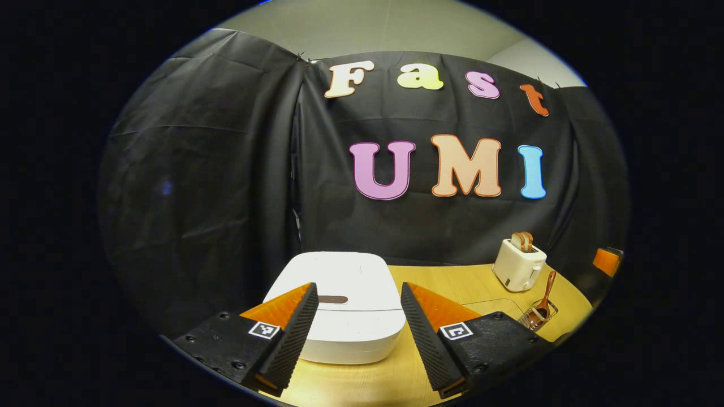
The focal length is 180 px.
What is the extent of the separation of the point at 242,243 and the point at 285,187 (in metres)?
0.336

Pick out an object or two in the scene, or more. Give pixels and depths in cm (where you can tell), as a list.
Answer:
- wire chopstick holder [538,319]
- wooden spoon [547,294]
- toaster [520,265]
- white rice cooker [339,316]: 25.5 cm

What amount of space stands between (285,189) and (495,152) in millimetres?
937

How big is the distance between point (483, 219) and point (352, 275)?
1.996ft

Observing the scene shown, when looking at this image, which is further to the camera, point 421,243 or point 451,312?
point 421,243

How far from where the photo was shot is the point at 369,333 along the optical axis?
0.220m

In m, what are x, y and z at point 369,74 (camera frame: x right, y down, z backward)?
(0.036, -0.775, -0.680)

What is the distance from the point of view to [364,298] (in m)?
0.302

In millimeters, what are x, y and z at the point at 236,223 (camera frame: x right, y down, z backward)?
(-447, 61, -527)

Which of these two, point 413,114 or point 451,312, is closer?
point 451,312

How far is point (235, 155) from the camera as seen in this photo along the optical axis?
1.640 ft

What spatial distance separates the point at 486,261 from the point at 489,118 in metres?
0.736

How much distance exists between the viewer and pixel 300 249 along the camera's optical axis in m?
0.824

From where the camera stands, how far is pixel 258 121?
1.876ft

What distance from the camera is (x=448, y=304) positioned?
0.092 m

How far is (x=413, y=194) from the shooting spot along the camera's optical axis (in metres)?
0.719

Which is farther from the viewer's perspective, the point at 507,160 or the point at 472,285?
the point at 507,160

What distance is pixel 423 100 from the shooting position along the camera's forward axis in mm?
621
